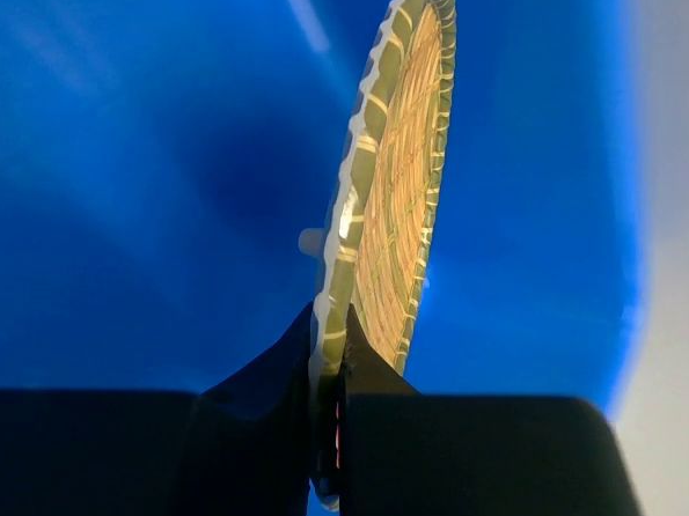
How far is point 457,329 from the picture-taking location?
31.5cm

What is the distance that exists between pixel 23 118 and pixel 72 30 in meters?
0.04

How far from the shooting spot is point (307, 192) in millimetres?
262

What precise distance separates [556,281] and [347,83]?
17.8 cm

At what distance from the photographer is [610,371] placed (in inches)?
10.04

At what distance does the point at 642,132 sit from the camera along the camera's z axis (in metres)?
0.23

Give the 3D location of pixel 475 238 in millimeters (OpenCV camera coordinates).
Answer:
(88, -13, 306)

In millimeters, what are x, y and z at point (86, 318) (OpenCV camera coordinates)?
(-106, 25, 187)

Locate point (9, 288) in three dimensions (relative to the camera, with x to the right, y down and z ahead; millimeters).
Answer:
(-124, 11, 167)

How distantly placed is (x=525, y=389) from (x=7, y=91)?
28.3 centimetres

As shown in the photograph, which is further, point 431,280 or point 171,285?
point 431,280

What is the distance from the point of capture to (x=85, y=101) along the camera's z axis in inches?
7.00

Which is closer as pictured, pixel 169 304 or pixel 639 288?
pixel 169 304

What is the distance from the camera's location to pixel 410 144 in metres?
0.18

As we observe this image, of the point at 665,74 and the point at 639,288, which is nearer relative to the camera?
the point at 665,74

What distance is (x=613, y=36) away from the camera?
0.19m

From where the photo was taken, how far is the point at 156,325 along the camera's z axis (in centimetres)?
20.8

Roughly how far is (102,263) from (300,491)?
5.87 inches

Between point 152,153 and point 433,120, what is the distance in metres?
0.12

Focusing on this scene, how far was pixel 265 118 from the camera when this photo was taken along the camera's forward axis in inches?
9.33

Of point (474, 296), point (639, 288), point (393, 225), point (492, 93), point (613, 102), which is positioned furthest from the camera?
point (474, 296)

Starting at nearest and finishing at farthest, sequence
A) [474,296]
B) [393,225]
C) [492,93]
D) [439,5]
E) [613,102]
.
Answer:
[439,5]
[393,225]
[613,102]
[492,93]
[474,296]

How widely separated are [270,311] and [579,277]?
0.19m
